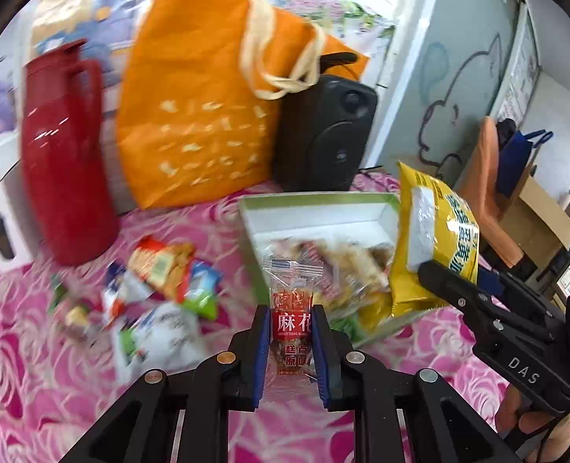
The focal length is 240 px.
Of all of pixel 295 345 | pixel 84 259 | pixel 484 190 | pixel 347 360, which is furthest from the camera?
pixel 484 190

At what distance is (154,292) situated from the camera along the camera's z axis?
0.822 ft

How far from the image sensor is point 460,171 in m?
1.036

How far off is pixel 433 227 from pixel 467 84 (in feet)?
2.988

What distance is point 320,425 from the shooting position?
17.7cm

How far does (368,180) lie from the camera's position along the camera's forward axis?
56.8 cm

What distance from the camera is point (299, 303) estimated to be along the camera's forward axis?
111 millimetres

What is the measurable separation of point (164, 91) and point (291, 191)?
25.1cm

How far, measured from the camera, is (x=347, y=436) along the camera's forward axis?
0.551 ft

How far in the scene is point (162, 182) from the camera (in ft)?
0.958

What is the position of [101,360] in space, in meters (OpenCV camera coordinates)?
(-0.192, 0.128, 0.169)

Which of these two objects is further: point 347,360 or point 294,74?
point 294,74

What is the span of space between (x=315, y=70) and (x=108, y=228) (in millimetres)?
372

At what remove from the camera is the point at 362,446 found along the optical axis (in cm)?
3.8

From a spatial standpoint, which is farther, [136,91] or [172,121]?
[172,121]

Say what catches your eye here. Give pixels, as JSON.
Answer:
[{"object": "small clear-and-red crinkly snack packet", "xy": [292, 307]}]

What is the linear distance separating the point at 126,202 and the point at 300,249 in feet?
1.055

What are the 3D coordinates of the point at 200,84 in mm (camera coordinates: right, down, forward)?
(-109, -192, 257)
